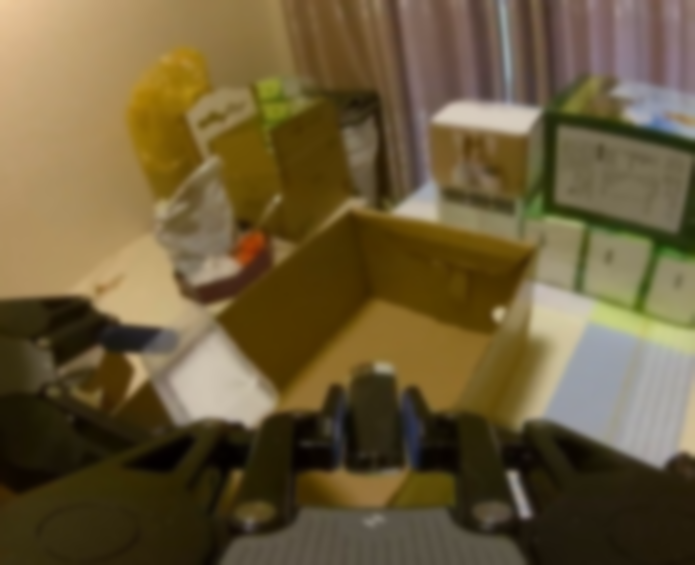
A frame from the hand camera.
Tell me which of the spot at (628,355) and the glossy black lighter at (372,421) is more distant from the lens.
the spot at (628,355)

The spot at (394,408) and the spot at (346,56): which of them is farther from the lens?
the spot at (346,56)

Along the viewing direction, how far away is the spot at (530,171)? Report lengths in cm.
about 45.2 centimetres

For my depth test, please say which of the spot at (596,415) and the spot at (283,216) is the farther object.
the spot at (283,216)

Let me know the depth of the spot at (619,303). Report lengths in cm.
about 41.5 centimetres

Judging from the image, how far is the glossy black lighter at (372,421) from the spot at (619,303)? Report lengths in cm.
about 44.3 centimetres

